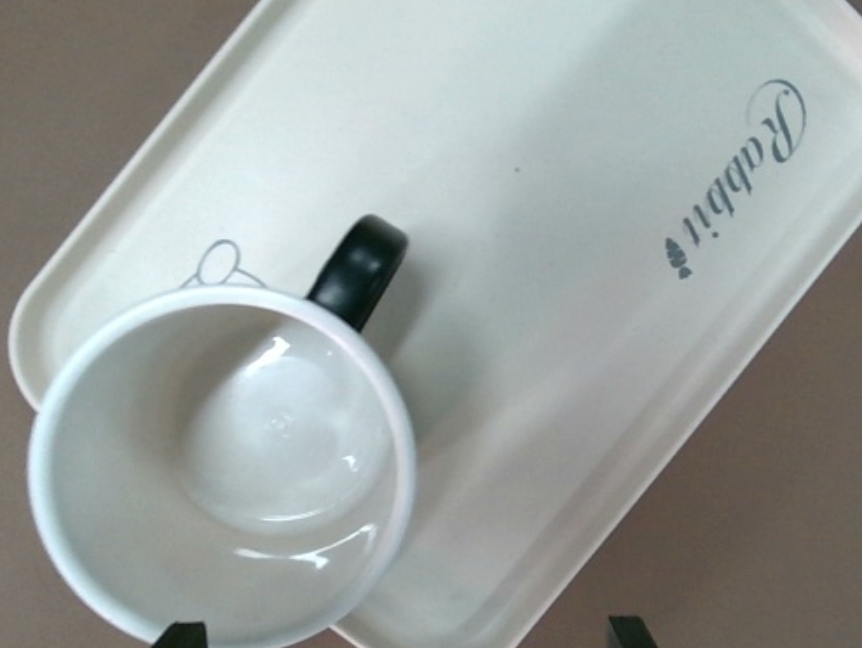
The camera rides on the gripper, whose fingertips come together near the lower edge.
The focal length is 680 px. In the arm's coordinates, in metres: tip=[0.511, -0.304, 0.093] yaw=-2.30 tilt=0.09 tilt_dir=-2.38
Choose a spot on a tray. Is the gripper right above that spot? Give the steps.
Tray: pixel (625, 149)
Going straight down, the gripper lands at: (404, 515)
Error right in the picture ~ 0.089 m
Error up in the picture ~ 0.140 m
Picture right, in the arm's axes = (cos(yaw), sin(yaw)) = (cos(-2.30), sin(-2.30)) = (-0.666, -0.746)
Picture up, in the arm's axes = (-sin(yaw), cos(yaw)) = (0.746, -0.666)
Move = error right * picture right + error up * picture up = 0.089 * (-0.666, -0.746) + 0.140 * (0.746, -0.666) = (0.045, -0.160) m
Goal = tip + move = (0.511, -0.304) + (0.045, -0.160) = (0.556, -0.464) m
Distance to move = sqrt(0.045**2 + (-0.160)**2) = 0.166 m
Lined up (within 0.02 m)? 0.166 >= 0.02, so no
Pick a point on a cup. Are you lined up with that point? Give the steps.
Cup: pixel (222, 468)
Going straight down, the gripper lands at: (404, 515)
Error right in the picture ~ -0.067 m
Error up in the picture ~ 0.022 m
Picture right, in the arm's axes = (cos(yaw), sin(yaw)) = (cos(-2.30), sin(-2.30)) = (-0.666, -0.746)
Picture up, in the arm's axes = (-sin(yaw), cos(yaw)) = (0.746, -0.666)
Move = error right * picture right + error up * picture up = -0.067 * (-0.666, -0.746) + 0.022 * (0.746, -0.666) = (0.061, 0.035) m
Goal = tip + move = (0.511, -0.304) + (0.061, 0.035) = (0.572, -0.269) m
Distance to move = sqrt(0.061**2 + 0.035**2) = 0.070 m
Lined up (within 0.02 m)? 0.070 >= 0.02, so no
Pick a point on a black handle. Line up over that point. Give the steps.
Black handle: pixel (353, 280)
Going straight down, the gripper lands at: (404, 515)
Error right in the picture ~ -0.013 m
Error up in the picture ~ 0.088 m
Picture right, in the arm's axes = (cos(yaw), sin(yaw)) = (cos(-2.30), sin(-2.30)) = (-0.666, -0.746)
Picture up, in the arm's axes = (-sin(yaw), cos(yaw)) = (0.746, -0.666)
Move = error right * picture right + error up * picture up = -0.013 * (-0.666, -0.746) + 0.088 * (0.746, -0.666) = (0.074, -0.049) m
Goal = tip + move = (0.511, -0.304) + (0.074, -0.049) = (0.585, -0.353) m
Distance to move = sqrt(0.074**2 + (-0.049)**2) = 0.089 m
Lined up before moving (within 0.02 m)? 0.089 >= 0.02, so no
